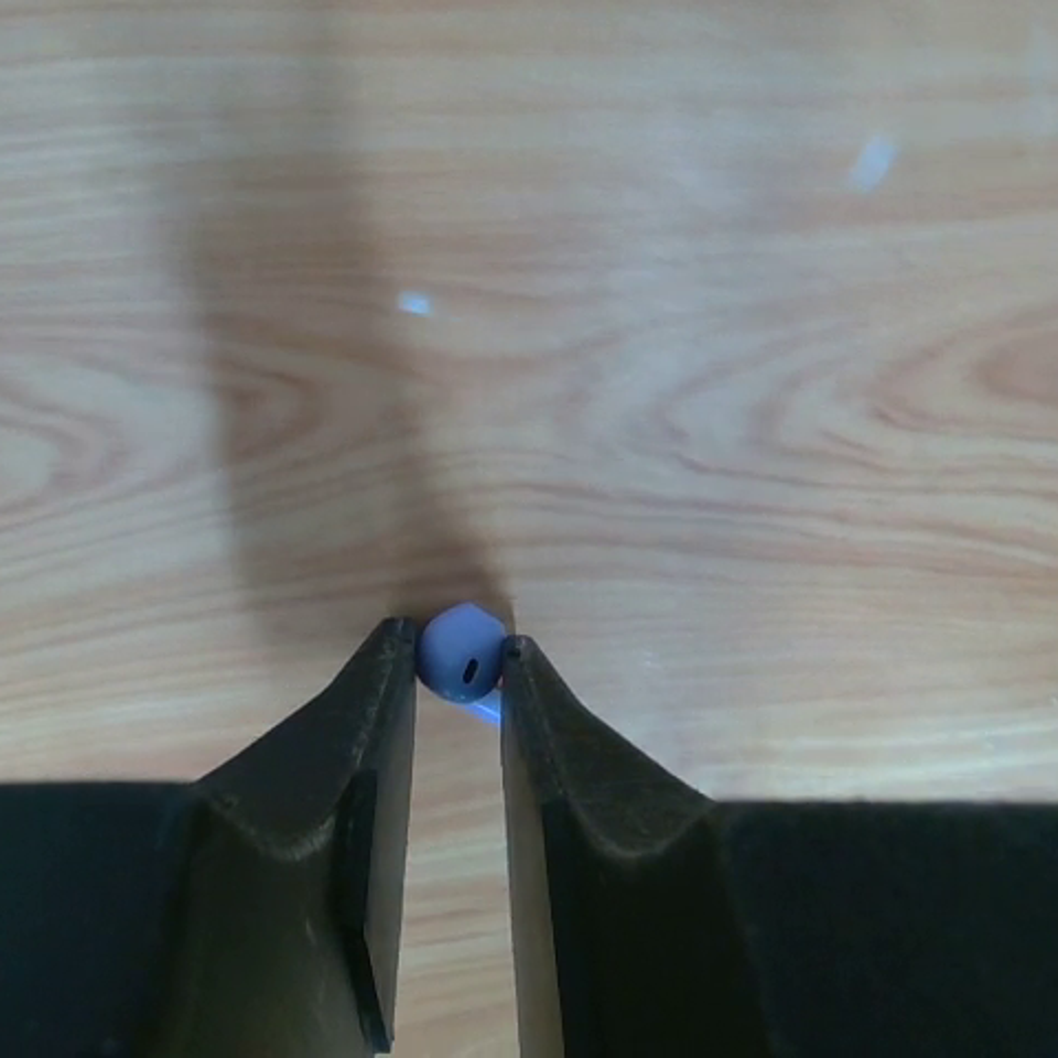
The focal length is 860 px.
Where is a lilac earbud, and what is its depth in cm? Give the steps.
Location: (459, 644)
Edges: (452, 699), (468, 603)
Apparent span = √((468 − 452)² + (699 − 603)²) = 97 px
True span ≈ 1.6 cm
Depth = focal length × true span / apparent span = 860 × 1.6 / 97 = 14.2 cm
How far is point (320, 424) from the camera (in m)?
0.128
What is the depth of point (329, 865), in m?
0.057
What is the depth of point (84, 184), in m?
0.107
